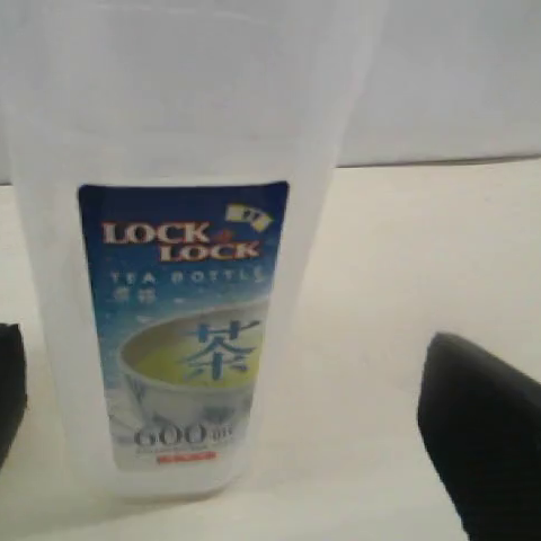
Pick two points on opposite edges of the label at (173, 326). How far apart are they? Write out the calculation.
True size ≈ 3.7 cm
Edges: (97, 328), (264, 325)
Apparent size = √((264 - 97)² + (328 - 325)²) = 167 px
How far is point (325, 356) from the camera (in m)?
0.225
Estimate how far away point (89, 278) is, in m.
0.112
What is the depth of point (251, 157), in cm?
9.7
